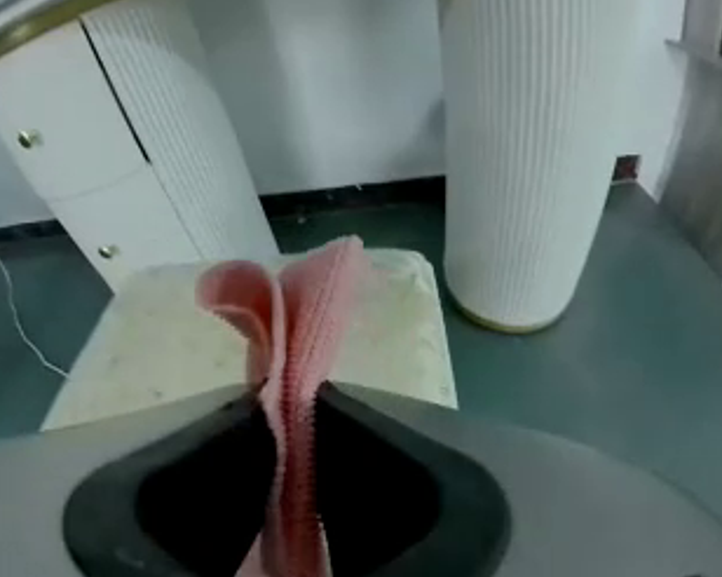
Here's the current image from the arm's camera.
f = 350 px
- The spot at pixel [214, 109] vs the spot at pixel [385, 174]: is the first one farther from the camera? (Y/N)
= N.
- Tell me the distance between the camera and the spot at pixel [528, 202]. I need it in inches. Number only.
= 19.9
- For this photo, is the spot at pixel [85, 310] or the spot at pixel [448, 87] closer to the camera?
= spot at pixel [448, 87]
